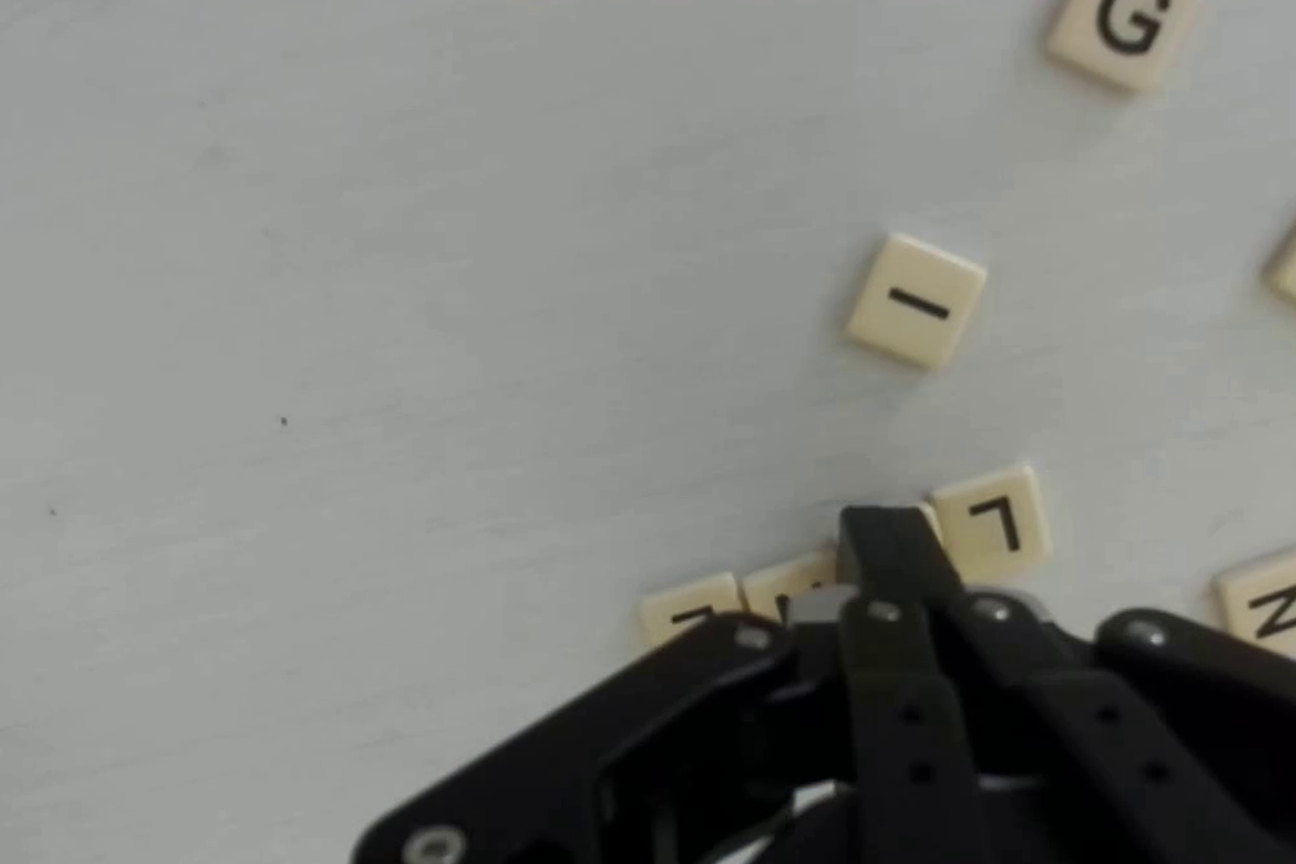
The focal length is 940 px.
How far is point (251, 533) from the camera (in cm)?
17.0
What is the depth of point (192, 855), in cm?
19.3
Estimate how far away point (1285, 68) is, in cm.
15.1
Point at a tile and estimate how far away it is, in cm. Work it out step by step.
Position in the image: (922, 291)
Edge pixels: (894, 356), (939, 249)
Size in the image = sqrt((939 - 894)**2 + (356 - 249)**2) = 116 px
True size ~ 1.9 cm
Distance = focal length * true size / size in the image = 940 * 1.9 / 116 = 15.4 cm
